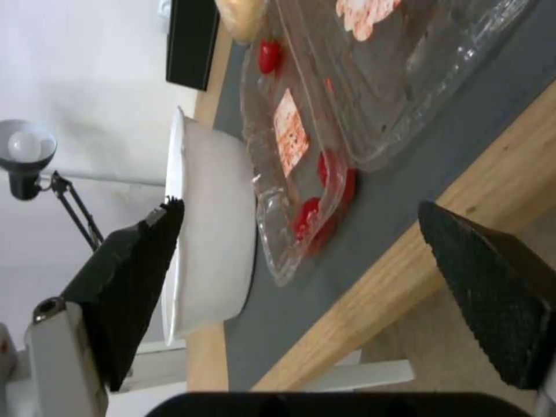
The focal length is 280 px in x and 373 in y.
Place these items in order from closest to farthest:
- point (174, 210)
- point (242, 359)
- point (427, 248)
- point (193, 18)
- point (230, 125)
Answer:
point (174, 210), point (427, 248), point (242, 359), point (230, 125), point (193, 18)

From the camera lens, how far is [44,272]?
3.383 feet

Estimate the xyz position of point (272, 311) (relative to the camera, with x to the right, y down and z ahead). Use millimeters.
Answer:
(-7, 87, 309)

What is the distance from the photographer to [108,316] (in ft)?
0.246

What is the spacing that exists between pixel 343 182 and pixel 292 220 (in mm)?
67

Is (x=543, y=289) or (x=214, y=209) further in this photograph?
(x=214, y=209)

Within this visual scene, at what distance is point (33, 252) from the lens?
102.7 cm

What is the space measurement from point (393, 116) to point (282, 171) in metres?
0.110

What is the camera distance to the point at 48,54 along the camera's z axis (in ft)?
2.265

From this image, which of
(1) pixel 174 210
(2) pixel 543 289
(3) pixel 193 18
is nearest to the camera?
(2) pixel 543 289

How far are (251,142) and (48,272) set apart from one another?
3.778 feet

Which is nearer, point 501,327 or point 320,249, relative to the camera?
point 501,327

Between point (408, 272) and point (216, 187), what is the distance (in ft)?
0.686

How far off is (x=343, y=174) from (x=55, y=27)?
0.805 metres

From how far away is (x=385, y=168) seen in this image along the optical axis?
17.3cm

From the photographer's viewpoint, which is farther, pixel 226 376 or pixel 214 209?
pixel 226 376

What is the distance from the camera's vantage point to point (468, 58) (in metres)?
0.129

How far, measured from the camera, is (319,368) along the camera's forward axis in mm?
231

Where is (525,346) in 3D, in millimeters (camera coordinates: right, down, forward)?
(63, 27, 71)

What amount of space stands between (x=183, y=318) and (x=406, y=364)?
966 mm

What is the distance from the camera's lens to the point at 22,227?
37.73 inches

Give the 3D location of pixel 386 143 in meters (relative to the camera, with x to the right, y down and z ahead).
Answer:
(0.065, -0.029, 0.170)

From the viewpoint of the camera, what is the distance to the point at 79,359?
6.2 cm
